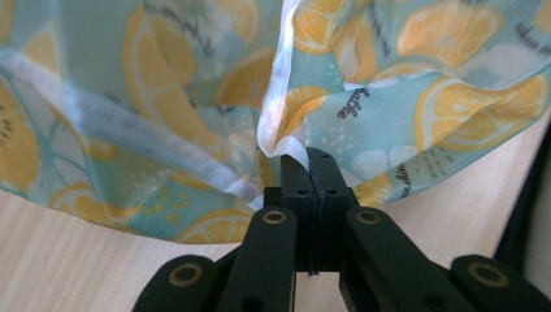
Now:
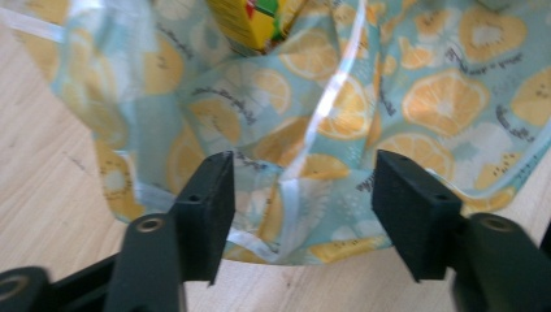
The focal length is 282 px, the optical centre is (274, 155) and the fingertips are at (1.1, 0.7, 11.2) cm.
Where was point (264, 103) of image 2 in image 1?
[225, 28]
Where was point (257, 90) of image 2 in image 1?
[216, 10]
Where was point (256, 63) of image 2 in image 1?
out of view
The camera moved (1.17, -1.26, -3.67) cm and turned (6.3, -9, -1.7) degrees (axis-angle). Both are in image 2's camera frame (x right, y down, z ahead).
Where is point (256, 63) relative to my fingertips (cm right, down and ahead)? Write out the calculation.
Same point in image 1: out of view, so can't triangulate
Depth ≈ 19.6 cm
Right of the camera = (x - centre x) · depth / focal length = (256 - 274) · 19.6 / 282 = -1.3 cm
Down from the camera = (y - centre y) · depth / focal length = (63 - 155) · 19.6 / 282 = -6.4 cm
Offset = (right, down, depth) - fingertips = (-1.3, -6.4, 19.6) - (1.1, 0.7, 11.2) = (-2.4, -7.1, 8.4) cm
Would closing now pinch that exact spot? no
